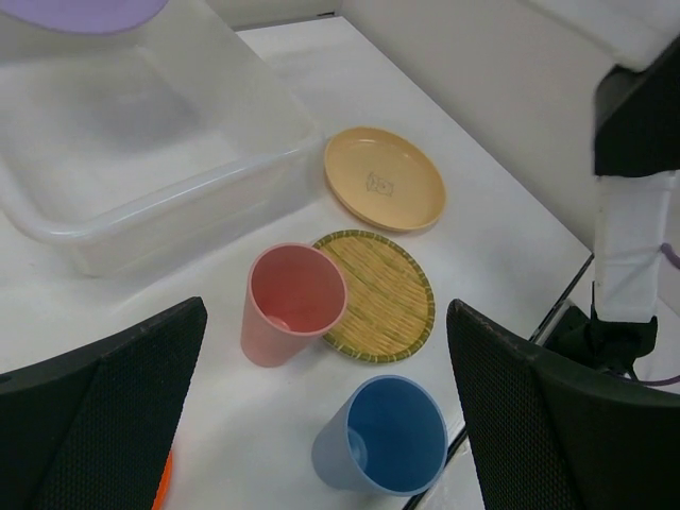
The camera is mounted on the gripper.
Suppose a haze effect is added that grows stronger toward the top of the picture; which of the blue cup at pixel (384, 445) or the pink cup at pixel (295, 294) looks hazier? the pink cup
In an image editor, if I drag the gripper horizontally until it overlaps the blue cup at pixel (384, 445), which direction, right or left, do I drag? right
